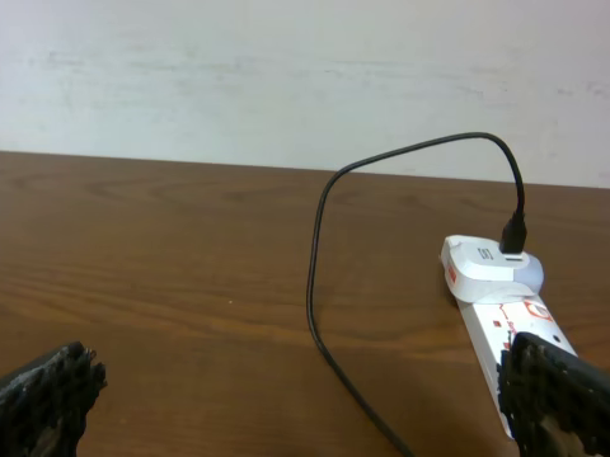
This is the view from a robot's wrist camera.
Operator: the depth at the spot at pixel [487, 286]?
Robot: ~33.5 centimeters
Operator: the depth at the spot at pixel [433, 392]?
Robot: ~29.0 centimeters
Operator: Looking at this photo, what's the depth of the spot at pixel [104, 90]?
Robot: ~58.3 centimeters
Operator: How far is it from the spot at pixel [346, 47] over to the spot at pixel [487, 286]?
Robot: ~35.4 centimeters
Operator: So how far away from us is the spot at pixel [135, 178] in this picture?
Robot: ~58.5 centimeters
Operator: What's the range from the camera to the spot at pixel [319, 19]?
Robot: ~51.8 centimeters
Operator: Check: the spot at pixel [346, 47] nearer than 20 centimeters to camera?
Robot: No
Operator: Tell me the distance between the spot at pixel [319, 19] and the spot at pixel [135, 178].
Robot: ~33.2 centimeters
